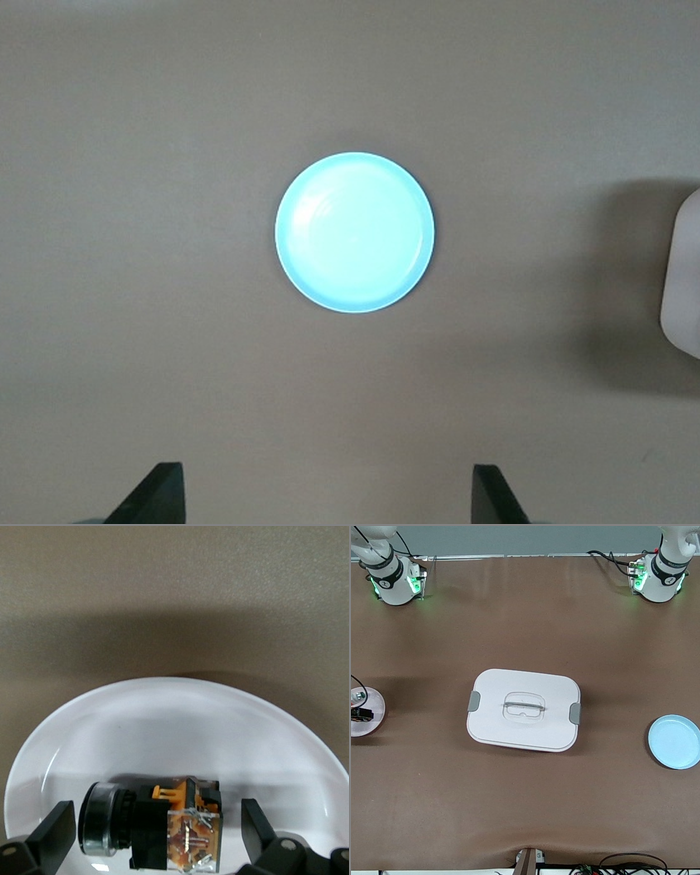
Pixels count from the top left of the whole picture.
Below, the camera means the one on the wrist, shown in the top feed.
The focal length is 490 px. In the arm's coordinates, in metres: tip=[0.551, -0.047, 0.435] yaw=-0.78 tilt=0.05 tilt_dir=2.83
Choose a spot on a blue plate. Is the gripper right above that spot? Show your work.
Blue plate: at (354, 233)
Where the gripper would land: (368, 317)
Gap right in the picture ~ -0.013 m
Gap up in the picture ~ 0.103 m
Picture right, in the arm's axes = (cos(yaw), sin(yaw)) = (cos(-0.78), sin(-0.78)) = (0.711, -0.703)
Picture up, in the arm's axes = (-sin(yaw), cos(yaw)) = (0.703, 0.711)
Move = gap right * picture right + gap up * picture up = -0.013 * (0.711, -0.703) + 0.103 * (0.703, 0.711) = (0.063, 0.082) m
New position = tip + move = (0.551, -0.047) + (0.063, 0.082) = (0.614, 0.035) m
Distance to move = sqrt(0.063**2 + 0.082**2) = 0.103 m
Lined up (within 0.02 m)? 0.103 >= 0.02, so no
